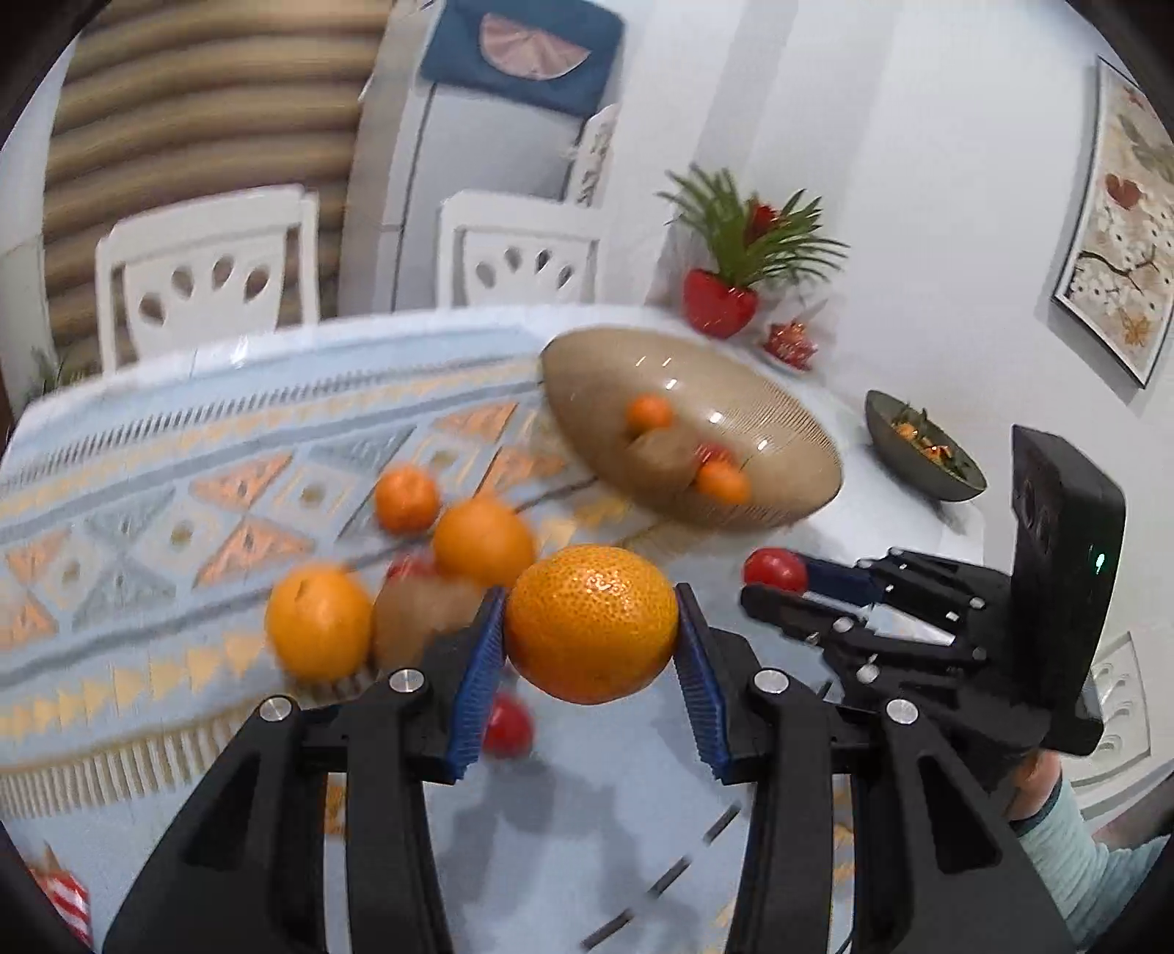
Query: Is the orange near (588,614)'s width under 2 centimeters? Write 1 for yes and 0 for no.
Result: 0
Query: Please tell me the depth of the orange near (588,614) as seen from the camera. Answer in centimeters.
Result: 9.7
